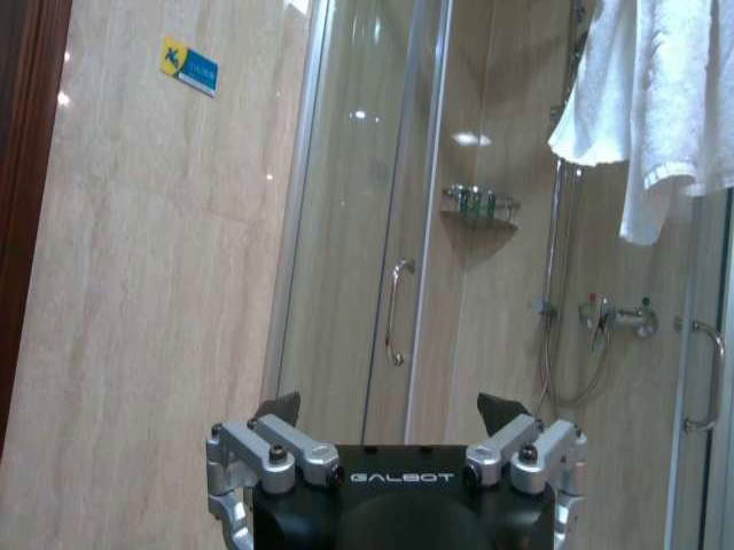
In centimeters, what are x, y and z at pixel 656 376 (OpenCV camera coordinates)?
(80.6, 20.8, 104.6)

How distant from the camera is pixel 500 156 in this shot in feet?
5.016

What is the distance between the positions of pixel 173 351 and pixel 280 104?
54.6 cm

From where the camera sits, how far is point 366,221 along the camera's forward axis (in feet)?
2.731

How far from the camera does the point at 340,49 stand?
3.507 ft

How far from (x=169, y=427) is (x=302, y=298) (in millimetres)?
388

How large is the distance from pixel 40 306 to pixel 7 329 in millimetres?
56

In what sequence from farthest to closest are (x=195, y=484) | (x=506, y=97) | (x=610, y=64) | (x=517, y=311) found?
(x=506, y=97) > (x=517, y=311) > (x=195, y=484) > (x=610, y=64)

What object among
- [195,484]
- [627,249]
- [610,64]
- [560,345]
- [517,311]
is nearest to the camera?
[610,64]

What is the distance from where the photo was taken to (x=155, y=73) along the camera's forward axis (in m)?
0.817

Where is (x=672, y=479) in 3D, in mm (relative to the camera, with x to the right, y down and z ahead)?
(546, 274, 671)

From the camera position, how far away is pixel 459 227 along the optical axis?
154.2cm

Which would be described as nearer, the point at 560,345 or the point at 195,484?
the point at 195,484

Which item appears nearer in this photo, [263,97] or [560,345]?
[263,97]

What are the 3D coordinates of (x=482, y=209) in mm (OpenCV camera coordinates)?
(437, -206, 1470)

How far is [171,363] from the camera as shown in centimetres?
85.8

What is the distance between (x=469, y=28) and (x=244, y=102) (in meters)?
1.033

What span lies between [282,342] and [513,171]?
1.037 meters

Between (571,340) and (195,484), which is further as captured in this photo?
(571,340)

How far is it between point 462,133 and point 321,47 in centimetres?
70.7

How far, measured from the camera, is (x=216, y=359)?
3.020ft

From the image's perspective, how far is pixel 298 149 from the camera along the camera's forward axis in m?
1.033

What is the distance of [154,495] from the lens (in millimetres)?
849
